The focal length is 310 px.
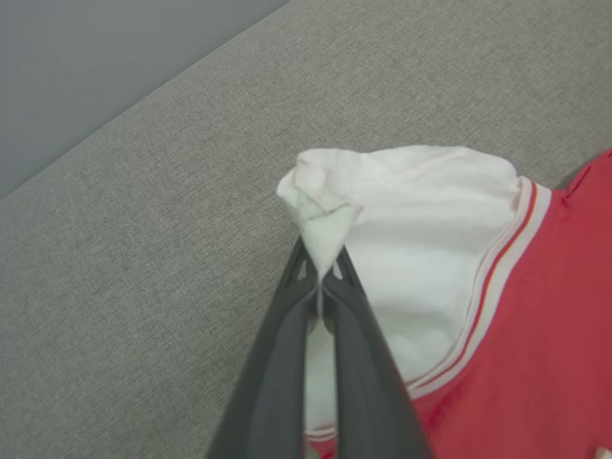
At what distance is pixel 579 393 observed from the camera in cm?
14.2

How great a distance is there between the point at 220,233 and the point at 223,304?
0.039 meters

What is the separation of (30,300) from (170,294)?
0.091 m

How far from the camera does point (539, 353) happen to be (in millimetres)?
147

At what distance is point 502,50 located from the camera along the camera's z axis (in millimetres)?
192

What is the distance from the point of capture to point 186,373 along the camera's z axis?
161 millimetres

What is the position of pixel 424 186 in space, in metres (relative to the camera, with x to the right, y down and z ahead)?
(0.059, -0.021, 0.150)

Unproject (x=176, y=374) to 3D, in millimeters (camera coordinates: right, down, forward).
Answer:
(-66, 75, 161)

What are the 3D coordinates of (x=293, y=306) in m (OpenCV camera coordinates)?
(-0.003, 0.018, 0.075)

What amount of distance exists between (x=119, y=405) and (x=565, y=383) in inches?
8.69

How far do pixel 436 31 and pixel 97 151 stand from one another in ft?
0.811

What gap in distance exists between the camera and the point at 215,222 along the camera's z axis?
7.09 inches

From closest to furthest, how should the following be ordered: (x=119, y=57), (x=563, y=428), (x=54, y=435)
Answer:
(x=563, y=428)
(x=54, y=435)
(x=119, y=57)

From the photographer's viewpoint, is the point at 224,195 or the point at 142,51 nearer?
the point at 224,195

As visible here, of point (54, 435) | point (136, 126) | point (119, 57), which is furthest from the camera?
point (119, 57)

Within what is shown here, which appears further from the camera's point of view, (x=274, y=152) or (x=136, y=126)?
(x=136, y=126)

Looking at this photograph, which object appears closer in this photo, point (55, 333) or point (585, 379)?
point (585, 379)

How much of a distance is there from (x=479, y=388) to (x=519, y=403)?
20 mm

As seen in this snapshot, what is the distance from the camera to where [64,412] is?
0.163 meters

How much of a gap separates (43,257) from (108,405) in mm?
100

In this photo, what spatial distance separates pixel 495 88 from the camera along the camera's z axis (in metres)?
0.184

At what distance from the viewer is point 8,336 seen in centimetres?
17.8

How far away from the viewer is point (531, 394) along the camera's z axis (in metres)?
0.144
